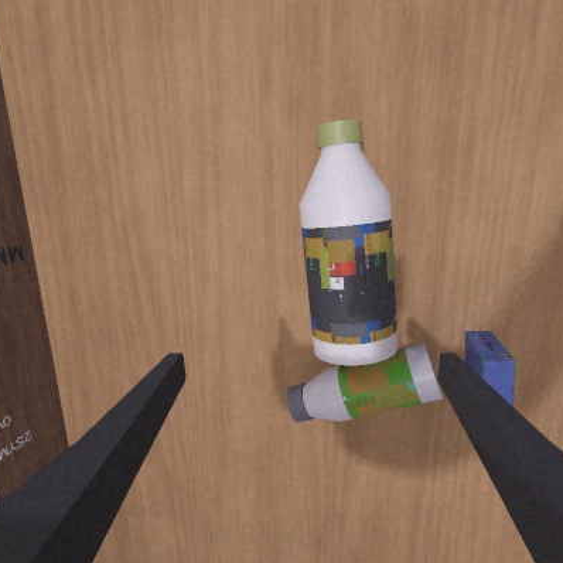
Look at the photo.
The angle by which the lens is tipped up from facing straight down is 20 degrees.
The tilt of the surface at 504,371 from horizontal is 0 degrees.
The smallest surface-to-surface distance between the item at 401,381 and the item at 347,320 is 8 millimetres.
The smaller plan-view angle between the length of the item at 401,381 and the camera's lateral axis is 22 degrees.
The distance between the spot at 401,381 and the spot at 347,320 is 66 millimetres.
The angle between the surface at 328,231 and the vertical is 74 degrees.
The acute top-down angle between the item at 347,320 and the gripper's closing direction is 85 degrees.
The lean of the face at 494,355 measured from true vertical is 2 degrees.
